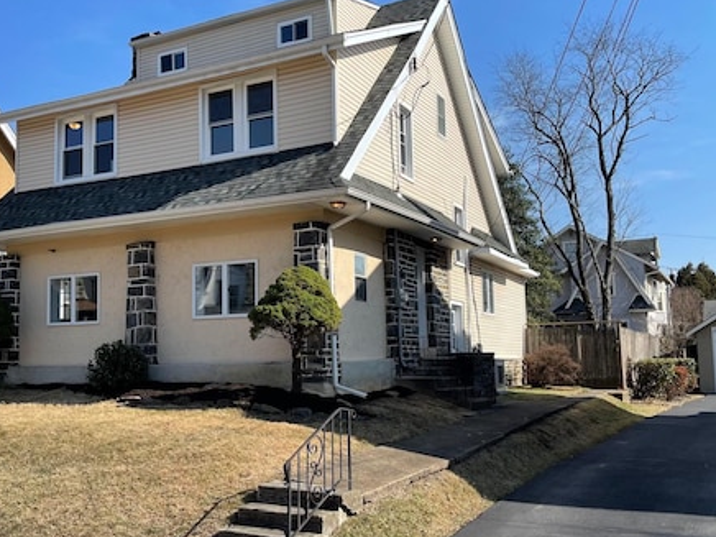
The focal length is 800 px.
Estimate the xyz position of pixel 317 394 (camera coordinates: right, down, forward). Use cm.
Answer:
(-65, 204, 1284)

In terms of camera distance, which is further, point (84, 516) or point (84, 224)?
point (84, 224)

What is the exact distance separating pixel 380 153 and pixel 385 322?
3.23m

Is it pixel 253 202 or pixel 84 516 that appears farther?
pixel 253 202

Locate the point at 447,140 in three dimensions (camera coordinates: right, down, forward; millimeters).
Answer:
(2146, -3094, 19399)

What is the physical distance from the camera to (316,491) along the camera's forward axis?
24.6 feet

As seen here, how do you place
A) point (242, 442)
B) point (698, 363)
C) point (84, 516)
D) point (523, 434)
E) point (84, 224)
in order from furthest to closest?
point (698, 363) > point (84, 224) > point (523, 434) > point (242, 442) > point (84, 516)

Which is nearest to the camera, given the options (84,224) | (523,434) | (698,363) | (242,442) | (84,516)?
(84,516)

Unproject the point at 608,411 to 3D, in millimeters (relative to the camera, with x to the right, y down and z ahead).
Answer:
(5469, 3131, 17919)

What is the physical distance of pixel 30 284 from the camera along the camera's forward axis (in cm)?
1627

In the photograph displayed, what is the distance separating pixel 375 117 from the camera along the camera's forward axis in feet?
47.3

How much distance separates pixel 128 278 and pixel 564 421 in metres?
8.40

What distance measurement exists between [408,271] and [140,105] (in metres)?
6.43

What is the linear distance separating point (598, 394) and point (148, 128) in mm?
12788

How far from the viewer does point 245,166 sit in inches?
569

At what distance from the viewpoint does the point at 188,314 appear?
14385 millimetres

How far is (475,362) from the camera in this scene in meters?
15.9

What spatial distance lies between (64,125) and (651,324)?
35889 millimetres

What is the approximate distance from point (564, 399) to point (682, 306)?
32552 millimetres

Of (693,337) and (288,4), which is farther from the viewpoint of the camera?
(693,337)

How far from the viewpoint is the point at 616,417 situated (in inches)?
685

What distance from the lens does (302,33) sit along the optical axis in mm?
18407

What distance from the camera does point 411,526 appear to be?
7.60 meters
